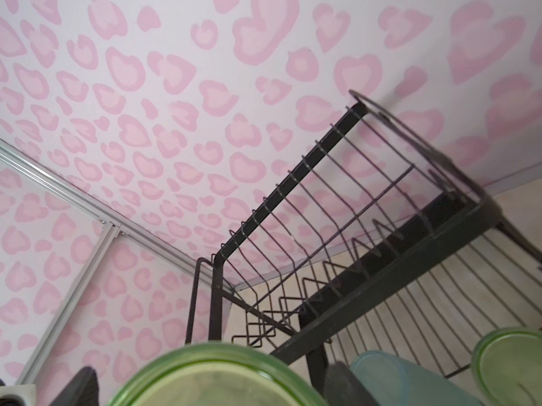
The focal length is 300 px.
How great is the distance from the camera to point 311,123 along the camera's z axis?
48.7cm

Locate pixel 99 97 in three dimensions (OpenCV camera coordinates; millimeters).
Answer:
(-319, -184, 509)

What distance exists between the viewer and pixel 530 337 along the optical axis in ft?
0.852

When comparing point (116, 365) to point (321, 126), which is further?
point (116, 365)

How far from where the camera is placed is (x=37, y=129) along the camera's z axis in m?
0.581

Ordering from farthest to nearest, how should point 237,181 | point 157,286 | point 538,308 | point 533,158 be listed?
point 157,286
point 237,181
point 533,158
point 538,308

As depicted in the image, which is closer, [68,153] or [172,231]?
[68,153]

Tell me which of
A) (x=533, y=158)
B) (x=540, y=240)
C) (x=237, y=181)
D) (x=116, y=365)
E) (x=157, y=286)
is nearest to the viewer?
(x=540, y=240)

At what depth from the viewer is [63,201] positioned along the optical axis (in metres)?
0.692

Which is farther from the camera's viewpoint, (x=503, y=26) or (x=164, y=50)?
(x=164, y=50)

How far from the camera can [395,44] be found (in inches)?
15.67

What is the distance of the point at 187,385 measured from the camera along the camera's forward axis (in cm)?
7.8

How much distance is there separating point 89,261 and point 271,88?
569 millimetres

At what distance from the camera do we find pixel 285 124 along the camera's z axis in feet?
1.624

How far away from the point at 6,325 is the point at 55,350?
0.375ft

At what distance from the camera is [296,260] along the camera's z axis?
74.5cm

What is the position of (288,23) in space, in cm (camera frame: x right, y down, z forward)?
(1.8, -20.8, 39.3)

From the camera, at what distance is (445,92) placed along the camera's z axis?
16.90 inches

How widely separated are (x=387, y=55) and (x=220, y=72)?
21.7 cm

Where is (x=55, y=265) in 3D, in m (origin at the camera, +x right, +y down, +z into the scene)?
(-0.522, 0.142, 0.630)

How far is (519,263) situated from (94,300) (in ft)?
2.536

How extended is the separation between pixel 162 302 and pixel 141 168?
1.210 ft

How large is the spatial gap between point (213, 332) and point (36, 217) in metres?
0.603
